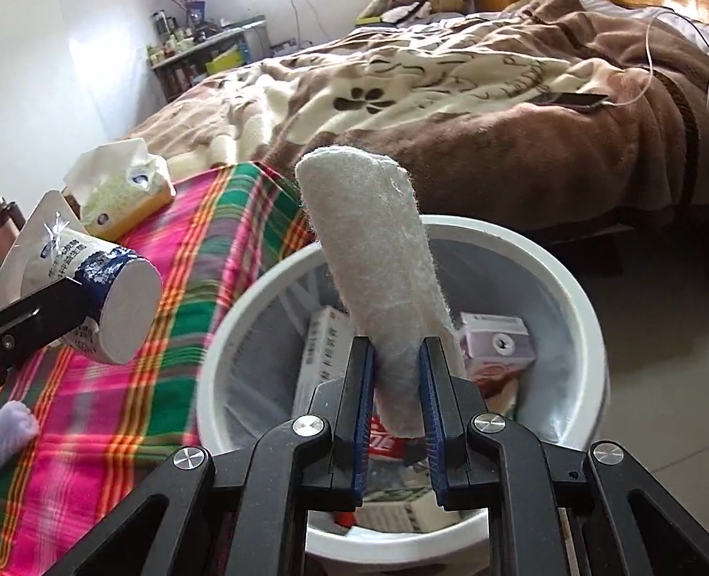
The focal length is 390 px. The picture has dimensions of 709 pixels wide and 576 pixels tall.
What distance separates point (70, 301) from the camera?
114mm

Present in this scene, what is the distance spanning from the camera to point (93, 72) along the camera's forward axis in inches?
59.93

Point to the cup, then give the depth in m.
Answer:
(96, 290), 0.123 m

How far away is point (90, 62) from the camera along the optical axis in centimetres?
148.6

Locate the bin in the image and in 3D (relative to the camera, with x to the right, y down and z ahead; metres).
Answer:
(583, 315), at (0.126, 0.018, 0.190)

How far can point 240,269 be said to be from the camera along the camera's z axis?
346 millimetres

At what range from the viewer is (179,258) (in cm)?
35.7

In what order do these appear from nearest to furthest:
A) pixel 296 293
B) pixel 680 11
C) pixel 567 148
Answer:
pixel 296 293 < pixel 567 148 < pixel 680 11

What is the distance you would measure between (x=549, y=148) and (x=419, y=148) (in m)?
0.20

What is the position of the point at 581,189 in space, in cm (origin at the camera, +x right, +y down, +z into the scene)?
(34.3, -14.5, 50.7)

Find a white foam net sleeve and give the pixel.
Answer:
(381, 303)

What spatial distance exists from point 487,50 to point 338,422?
0.90m

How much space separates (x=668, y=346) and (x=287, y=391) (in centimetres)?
78.4

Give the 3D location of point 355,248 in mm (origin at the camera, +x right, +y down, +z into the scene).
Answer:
(0, -12, 122)

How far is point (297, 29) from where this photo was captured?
7.352 feet

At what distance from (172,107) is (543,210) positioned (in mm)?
1245

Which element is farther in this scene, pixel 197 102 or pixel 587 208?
pixel 197 102

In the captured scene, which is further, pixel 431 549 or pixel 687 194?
pixel 687 194

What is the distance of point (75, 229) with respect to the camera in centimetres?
14.0

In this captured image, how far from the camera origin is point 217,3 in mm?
2089
